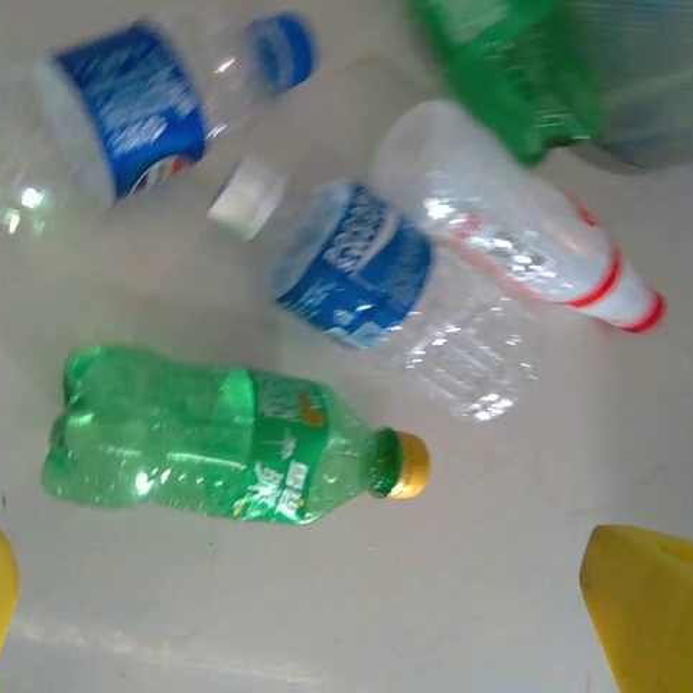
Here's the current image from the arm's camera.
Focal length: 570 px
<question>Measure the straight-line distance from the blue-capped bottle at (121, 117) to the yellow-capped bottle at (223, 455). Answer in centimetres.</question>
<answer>Best guess: 12.4 cm.</answer>
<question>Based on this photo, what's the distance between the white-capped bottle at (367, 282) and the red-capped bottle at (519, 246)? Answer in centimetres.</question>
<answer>Estimated: 9.5 cm.</answer>
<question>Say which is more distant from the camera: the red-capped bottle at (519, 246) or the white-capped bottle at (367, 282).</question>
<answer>The red-capped bottle.</answer>
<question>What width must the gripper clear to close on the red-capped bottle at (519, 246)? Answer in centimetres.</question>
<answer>roughly 4.8 cm</answer>
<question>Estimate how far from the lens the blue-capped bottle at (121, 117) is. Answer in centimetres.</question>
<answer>Looks like 19.6 cm.</answer>
